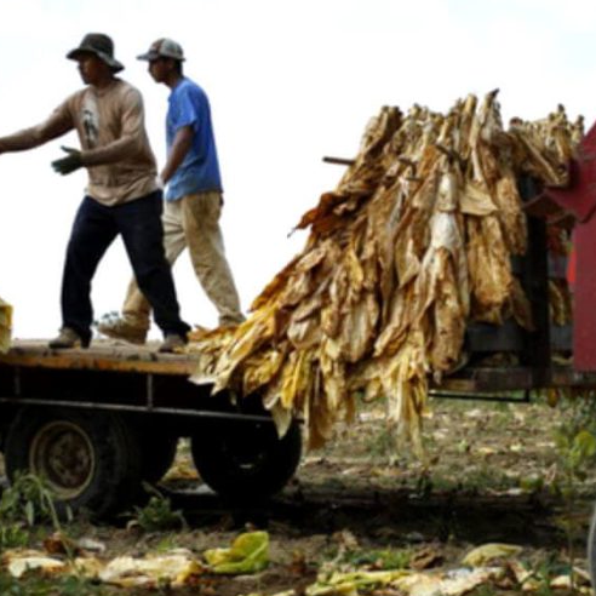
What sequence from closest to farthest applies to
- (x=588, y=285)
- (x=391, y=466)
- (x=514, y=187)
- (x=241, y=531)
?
(x=588, y=285) → (x=514, y=187) → (x=241, y=531) → (x=391, y=466)

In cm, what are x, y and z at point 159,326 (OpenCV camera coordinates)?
(-94, 19, 991)

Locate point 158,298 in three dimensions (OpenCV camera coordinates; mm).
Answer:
(-939, 4, 9861)

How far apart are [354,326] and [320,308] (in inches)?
10.9

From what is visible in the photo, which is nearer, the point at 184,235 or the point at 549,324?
the point at 549,324

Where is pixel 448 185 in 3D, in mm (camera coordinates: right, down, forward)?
(804, -598, 7818)

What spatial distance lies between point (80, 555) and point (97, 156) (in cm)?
277

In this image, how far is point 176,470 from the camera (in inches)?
499

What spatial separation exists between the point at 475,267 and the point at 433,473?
460cm

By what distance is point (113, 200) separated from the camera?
32.5ft

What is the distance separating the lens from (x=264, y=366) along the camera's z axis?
27.2ft

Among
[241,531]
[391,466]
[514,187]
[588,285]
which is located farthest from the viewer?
[391,466]

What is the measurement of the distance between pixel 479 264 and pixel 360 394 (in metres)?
1.07

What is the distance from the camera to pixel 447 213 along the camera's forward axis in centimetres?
777

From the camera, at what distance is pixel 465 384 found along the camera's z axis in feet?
25.3

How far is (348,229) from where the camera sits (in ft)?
26.9

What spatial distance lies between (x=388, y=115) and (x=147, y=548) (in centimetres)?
289

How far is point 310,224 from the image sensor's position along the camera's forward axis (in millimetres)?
8289

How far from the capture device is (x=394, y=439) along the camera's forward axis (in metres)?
13.9

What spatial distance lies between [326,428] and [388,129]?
1732 mm

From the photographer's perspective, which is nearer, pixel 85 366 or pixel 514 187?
pixel 514 187

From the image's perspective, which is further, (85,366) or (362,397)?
(85,366)

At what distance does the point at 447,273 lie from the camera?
7641 mm
